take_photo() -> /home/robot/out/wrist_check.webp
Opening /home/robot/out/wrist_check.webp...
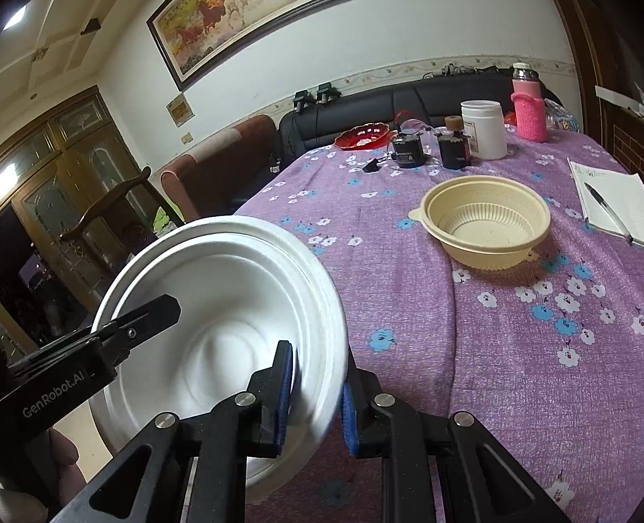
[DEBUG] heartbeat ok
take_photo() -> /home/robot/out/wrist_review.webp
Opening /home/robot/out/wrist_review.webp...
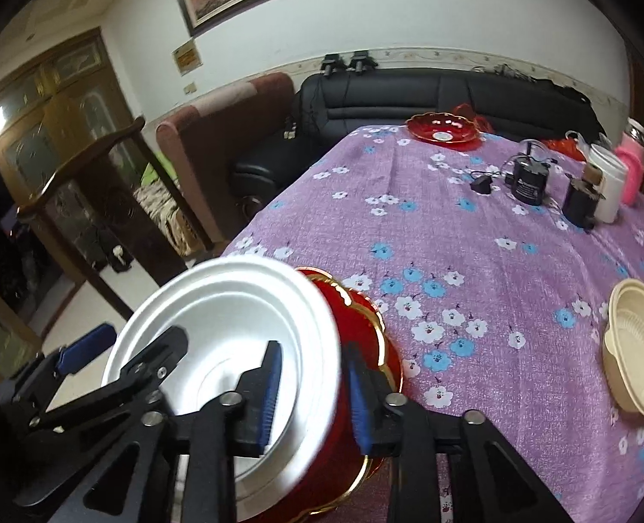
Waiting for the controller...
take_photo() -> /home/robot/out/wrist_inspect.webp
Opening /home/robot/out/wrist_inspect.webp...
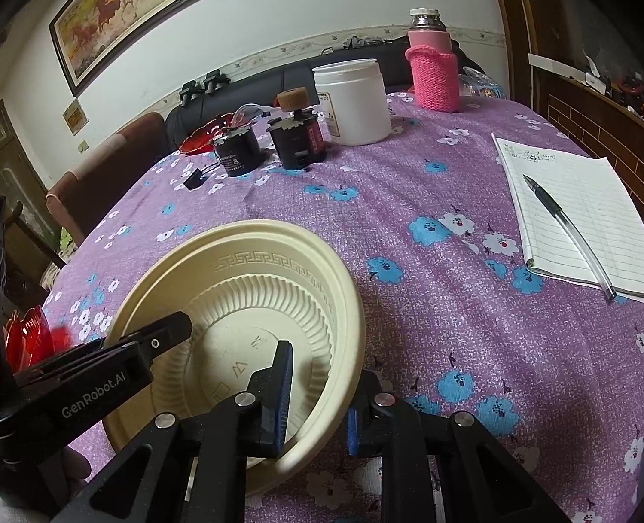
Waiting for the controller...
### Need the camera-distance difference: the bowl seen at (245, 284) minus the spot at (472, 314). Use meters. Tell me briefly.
0.035 meters.

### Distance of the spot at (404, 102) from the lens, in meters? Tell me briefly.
0.407 meters, roughly.

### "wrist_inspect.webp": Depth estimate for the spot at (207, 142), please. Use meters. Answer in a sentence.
That's 0.535 meters.

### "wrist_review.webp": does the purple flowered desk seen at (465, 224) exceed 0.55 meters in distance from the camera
No

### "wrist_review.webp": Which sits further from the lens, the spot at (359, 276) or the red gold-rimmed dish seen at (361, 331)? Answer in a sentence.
The spot at (359, 276) is farther.

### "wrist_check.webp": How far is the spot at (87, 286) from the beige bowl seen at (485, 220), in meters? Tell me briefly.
Somewhere around 3.430 meters.

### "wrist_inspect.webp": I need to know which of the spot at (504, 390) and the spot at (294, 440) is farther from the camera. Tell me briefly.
Farther: the spot at (504, 390)

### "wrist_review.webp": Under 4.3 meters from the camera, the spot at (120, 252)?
Yes

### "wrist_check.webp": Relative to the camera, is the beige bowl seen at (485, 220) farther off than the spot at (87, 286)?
No

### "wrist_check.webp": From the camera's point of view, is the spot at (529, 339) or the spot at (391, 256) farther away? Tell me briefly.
The spot at (391, 256), by depth.

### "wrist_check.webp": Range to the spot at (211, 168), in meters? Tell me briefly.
Close to 1.401 meters.

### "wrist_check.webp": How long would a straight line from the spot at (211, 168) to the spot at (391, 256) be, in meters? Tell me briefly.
approx 1.436 meters

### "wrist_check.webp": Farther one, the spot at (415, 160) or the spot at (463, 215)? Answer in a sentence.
I think the spot at (415, 160).

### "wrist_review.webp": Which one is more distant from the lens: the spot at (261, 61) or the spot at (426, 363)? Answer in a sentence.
I think the spot at (261, 61).

